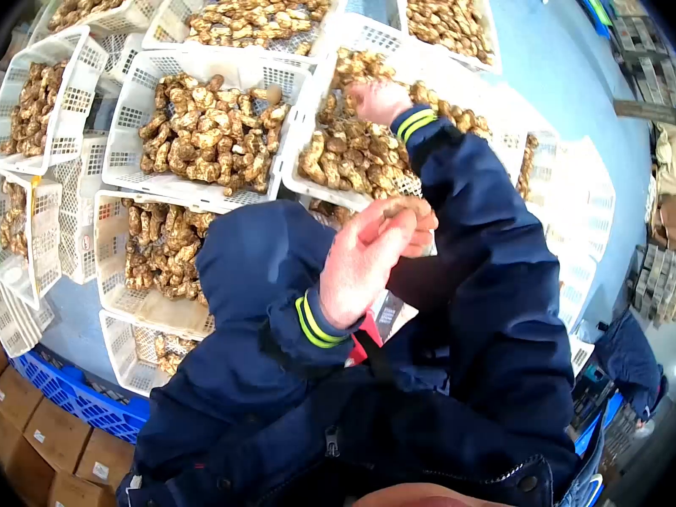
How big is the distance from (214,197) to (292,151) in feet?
0.787

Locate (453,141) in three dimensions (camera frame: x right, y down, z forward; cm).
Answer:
(14.0, -13.4, 26.9)

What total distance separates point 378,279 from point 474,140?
20.3 centimetres

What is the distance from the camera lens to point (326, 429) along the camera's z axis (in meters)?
0.171

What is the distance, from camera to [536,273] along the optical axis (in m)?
0.212

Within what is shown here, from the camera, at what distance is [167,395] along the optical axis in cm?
19.9

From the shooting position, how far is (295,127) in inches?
16.67

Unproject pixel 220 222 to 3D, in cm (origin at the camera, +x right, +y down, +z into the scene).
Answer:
(-13.2, -3.5, 27.1)

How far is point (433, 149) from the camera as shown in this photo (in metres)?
0.286

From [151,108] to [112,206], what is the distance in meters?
0.290

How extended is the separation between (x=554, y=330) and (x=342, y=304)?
204mm

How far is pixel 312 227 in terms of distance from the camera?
30.9cm

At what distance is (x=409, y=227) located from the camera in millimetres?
217

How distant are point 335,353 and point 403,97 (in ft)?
1.198

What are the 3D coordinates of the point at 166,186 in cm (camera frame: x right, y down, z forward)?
(-41.7, -16.5, 51.8)

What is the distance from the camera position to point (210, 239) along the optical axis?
27.0 centimetres

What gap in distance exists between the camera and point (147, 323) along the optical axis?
21.40 inches

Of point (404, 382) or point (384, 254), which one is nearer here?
point (384, 254)

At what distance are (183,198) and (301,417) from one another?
522 mm

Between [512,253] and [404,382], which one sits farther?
[404,382]
